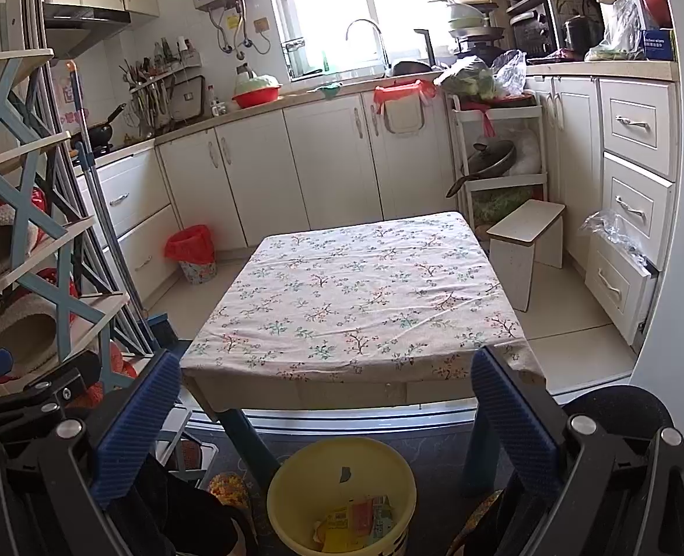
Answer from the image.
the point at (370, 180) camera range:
5 ft
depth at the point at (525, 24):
4 ft
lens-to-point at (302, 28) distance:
6 ft
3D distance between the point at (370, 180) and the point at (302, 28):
4 ft
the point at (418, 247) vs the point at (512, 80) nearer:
the point at (418, 247)
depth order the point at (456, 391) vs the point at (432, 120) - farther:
the point at (432, 120)
